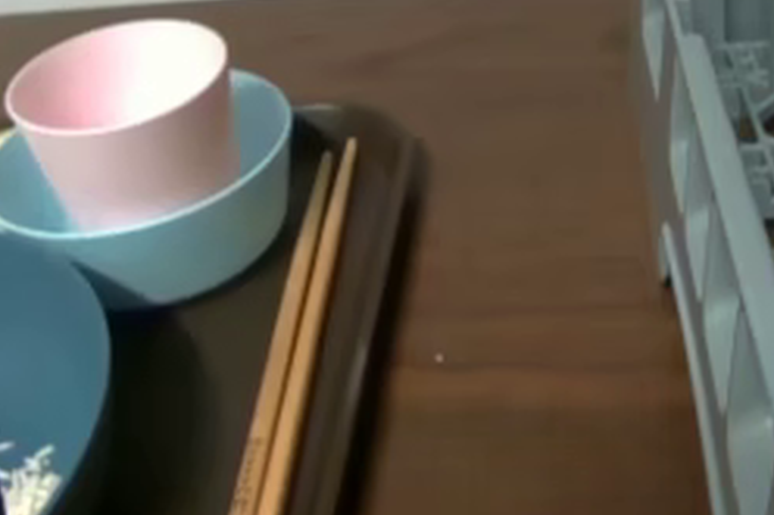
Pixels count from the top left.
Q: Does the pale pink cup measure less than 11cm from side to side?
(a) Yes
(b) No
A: (a)
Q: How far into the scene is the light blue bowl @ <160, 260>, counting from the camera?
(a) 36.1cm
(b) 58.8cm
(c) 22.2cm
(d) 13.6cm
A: (a)
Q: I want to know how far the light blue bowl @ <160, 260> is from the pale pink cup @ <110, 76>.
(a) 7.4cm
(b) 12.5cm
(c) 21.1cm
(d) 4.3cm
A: (a)
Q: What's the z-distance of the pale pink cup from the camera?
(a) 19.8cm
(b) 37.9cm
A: (b)
